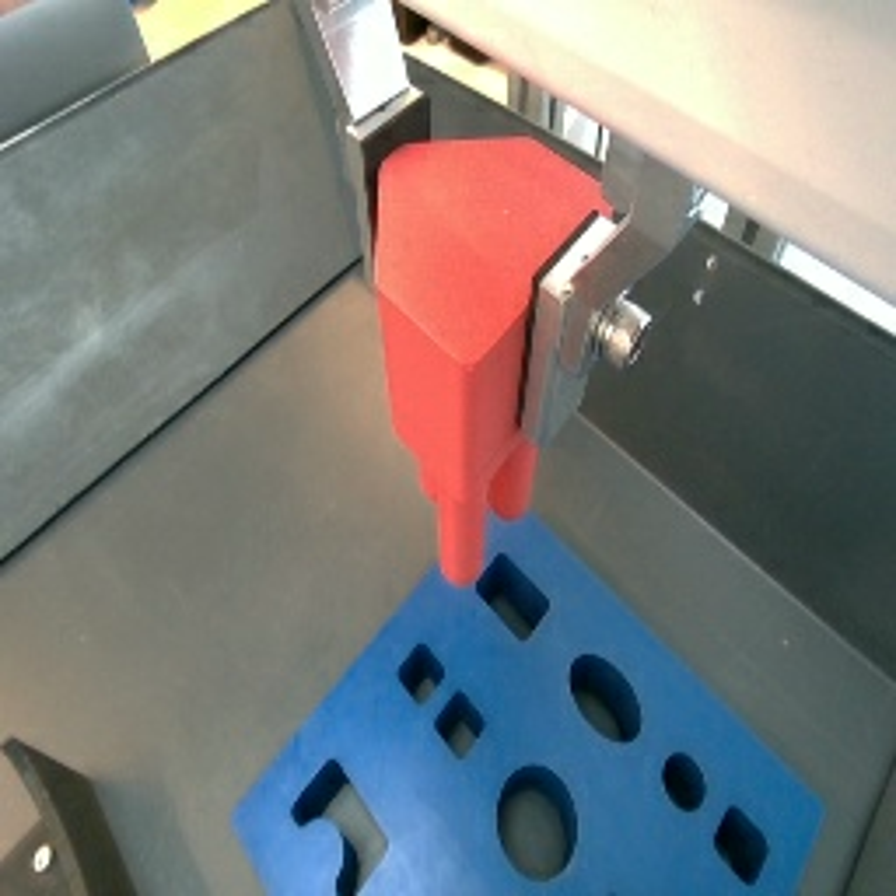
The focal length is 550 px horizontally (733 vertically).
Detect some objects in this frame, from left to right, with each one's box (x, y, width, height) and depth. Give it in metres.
1. black metal bracket: [0, 738, 136, 158]; 0.291 m
2. blue board with holes: [234, 518, 588, 378]; 0.313 m

